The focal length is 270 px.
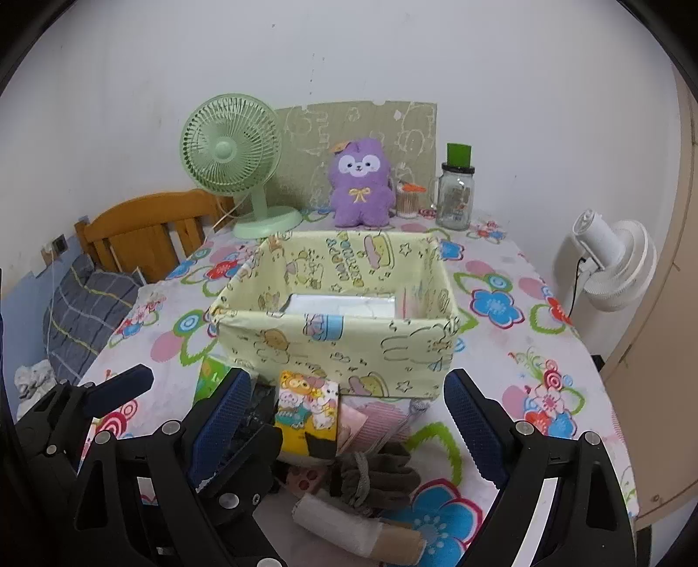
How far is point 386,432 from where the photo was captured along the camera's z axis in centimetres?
20.9

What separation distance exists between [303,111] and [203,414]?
2.256 feet

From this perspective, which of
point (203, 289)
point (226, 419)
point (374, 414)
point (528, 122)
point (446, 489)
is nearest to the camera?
point (226, 419)

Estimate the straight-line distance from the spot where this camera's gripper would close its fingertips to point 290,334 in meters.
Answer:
0.076

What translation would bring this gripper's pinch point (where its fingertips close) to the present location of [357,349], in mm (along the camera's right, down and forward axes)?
(6, 0, 65)

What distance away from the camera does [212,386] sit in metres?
0.200

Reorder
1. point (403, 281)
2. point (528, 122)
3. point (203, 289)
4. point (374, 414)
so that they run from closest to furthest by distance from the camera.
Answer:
point (374, 414) < point (403, 281) < point (203, 289) < point (528, 122)

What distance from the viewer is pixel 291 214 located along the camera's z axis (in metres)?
0.612

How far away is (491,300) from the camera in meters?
0.341

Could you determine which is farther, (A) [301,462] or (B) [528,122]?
(B) [528,122]

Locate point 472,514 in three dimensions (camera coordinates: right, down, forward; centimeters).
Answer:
(9.6, 16.5, 13.9)

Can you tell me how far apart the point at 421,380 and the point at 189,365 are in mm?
262

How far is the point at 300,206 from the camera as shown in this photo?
27.56 inches

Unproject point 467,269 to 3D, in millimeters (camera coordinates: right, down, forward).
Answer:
(198, -48, 408)

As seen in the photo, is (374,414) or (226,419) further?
(374,414)

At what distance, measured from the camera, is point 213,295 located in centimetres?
39.6

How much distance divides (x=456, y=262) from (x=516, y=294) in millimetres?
118

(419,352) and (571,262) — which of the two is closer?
(419,352)

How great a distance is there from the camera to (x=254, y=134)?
401mm

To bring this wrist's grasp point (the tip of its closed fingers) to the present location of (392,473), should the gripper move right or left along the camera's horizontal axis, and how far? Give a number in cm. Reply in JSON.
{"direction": "right", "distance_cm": 3.0}

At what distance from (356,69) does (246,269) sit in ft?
1.862

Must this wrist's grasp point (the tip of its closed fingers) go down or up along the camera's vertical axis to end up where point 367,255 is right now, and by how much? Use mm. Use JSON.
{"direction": "up", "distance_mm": 87}

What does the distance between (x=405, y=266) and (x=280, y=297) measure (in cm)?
15.6

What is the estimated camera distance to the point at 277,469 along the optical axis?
7.08 inches

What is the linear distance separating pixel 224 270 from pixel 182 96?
594 mm

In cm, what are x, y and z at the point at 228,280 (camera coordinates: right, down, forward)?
(-20.3, -3.2, 43.0)

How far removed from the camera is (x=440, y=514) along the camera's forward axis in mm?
145
